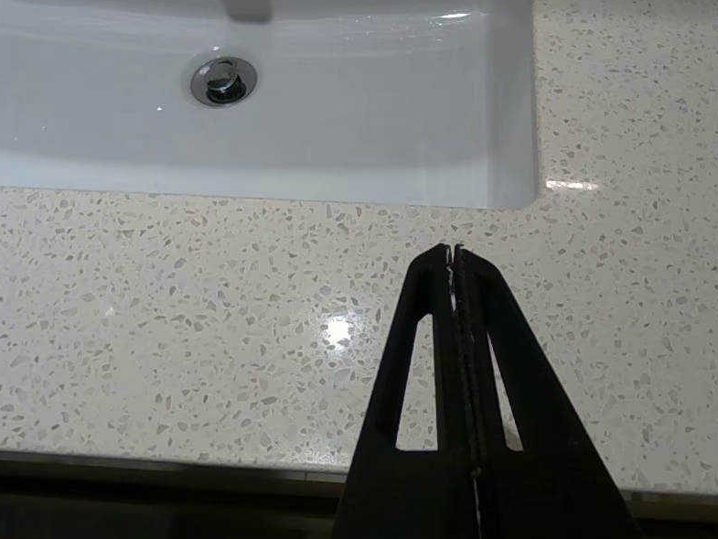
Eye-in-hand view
Need depth of the spot at (160, 37) from the camera. 0.503m
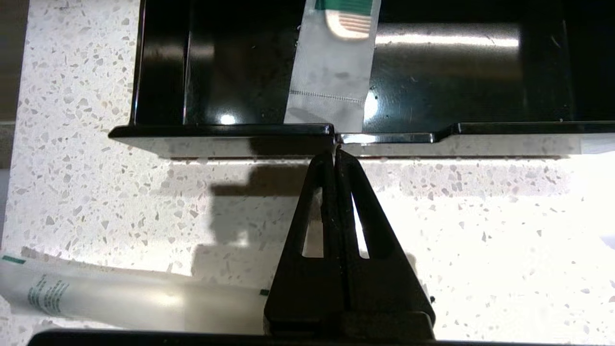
Need depth of the spot at (285, 48) from the camera. 0.171m
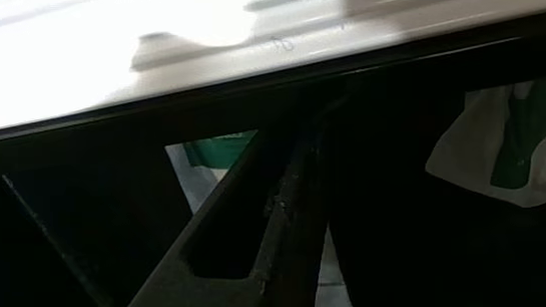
Need depth of the spot at (49, 16) from the camera. 0.118m
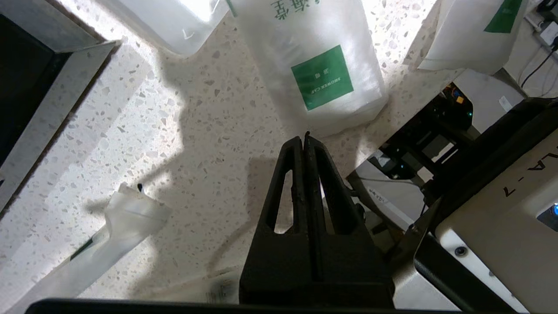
Need depth of the spot at (437, 49) from the camera. 0.150m
